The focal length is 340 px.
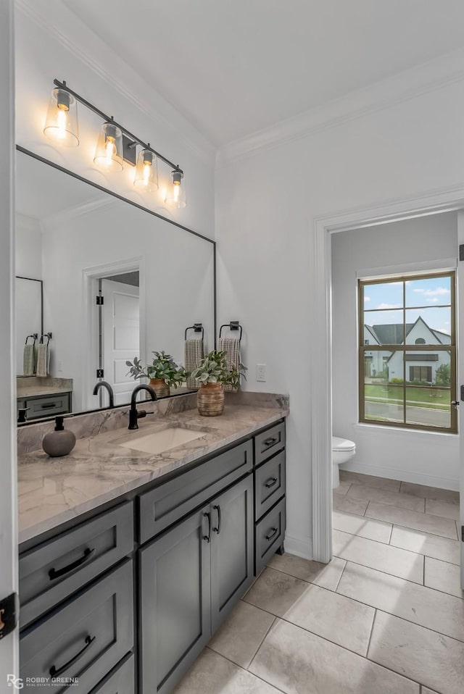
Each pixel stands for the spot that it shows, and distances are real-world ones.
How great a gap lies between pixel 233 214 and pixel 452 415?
2.66 m

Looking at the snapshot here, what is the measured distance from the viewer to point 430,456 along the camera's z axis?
315 centimetres

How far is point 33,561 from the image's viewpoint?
0.84 m

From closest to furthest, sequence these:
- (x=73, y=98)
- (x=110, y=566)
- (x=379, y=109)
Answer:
(x=110, y=566) < (x=73, y=98) < (x=379, y=109)

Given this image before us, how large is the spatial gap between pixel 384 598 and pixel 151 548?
4.62ft

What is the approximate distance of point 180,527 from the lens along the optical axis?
4.20 feet

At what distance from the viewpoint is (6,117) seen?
0.54m

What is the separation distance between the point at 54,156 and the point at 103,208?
0.99ft

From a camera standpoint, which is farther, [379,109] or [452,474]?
[452,474]

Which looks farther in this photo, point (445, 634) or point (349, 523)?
point (349, 523)

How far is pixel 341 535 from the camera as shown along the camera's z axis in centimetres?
240

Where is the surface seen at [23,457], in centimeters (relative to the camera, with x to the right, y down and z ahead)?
(-80, 42, 132)

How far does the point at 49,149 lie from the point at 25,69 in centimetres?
29

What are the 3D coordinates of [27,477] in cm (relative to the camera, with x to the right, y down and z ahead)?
(-67, 42, 112)

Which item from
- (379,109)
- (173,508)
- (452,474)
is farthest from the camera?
(452,474)

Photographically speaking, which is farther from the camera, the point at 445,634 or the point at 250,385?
the point at 250,385

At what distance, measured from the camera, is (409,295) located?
338cm

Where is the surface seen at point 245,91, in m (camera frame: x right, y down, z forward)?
(0.08, -1.45, 1.95)

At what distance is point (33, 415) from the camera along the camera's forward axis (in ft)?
4.74

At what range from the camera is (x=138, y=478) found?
3.65ft

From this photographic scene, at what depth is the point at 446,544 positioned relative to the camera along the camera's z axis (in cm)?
228

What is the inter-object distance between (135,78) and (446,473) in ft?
12.2

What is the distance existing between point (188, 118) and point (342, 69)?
93cm
